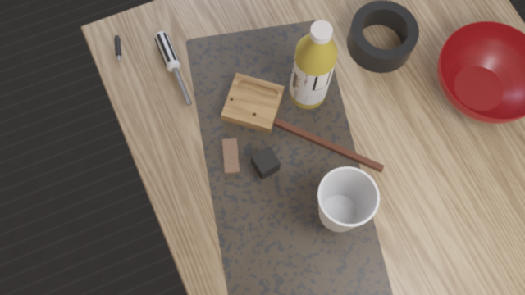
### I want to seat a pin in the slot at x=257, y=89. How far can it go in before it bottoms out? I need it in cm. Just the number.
0.5

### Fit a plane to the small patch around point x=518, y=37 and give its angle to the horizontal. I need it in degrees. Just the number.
80

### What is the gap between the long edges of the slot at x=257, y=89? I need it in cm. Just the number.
1.8

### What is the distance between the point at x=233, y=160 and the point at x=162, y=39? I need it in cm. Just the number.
23.7

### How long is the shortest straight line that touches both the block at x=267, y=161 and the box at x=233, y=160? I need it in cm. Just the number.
1.8

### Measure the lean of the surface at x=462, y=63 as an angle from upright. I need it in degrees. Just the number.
55

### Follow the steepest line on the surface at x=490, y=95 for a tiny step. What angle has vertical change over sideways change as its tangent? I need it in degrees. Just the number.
0

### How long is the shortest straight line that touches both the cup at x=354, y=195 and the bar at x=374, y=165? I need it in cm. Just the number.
5.6

